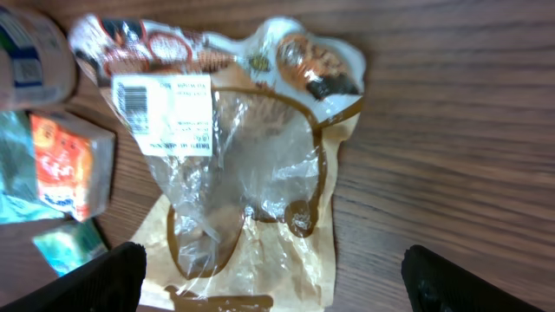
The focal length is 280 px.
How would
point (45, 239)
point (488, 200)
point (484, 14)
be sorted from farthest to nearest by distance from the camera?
1. point (45, 239)
2. point (488, 200)
3. point (484, 14)

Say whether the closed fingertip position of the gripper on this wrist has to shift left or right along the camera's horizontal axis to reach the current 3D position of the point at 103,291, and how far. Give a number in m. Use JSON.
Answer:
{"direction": "left", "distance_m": 0.046}

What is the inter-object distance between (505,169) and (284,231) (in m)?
0.123

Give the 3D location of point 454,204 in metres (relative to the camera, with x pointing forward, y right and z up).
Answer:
(0.154, 0.099, -0.027)

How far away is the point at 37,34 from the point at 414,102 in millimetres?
229

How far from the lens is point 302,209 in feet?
0.552

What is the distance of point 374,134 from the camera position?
15.5 cm

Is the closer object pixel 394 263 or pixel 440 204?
pixel 440 204

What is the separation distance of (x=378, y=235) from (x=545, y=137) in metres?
0.096

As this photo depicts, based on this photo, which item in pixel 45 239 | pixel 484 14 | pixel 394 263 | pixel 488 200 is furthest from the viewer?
pixel 45 239

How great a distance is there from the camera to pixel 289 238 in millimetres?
177

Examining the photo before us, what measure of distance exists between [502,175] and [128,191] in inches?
9.97

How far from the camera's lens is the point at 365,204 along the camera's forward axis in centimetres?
17.0

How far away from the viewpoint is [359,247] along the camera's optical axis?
18.1 cm

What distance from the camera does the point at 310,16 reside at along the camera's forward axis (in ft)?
0.476

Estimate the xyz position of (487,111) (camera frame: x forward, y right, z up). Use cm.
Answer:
(13.5, 10.3, 2.1)

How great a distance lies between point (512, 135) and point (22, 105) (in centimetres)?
28.6

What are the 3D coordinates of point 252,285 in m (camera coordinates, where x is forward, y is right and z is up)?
(0.183, -0.014, -0.085)

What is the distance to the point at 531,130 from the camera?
132 millimetres

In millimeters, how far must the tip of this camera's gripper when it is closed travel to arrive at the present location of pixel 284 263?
95

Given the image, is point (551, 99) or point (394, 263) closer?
point (551, 99)

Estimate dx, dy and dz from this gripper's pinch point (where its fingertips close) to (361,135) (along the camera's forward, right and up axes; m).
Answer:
(0.062, 0.048, 0.046)

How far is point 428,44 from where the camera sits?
0.436 feet

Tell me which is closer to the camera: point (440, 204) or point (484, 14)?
point (484, 14)

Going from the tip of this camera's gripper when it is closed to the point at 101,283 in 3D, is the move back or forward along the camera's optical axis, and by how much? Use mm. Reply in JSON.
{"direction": "back", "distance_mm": 22}

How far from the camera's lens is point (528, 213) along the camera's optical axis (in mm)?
144

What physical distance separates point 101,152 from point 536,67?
0.259 m
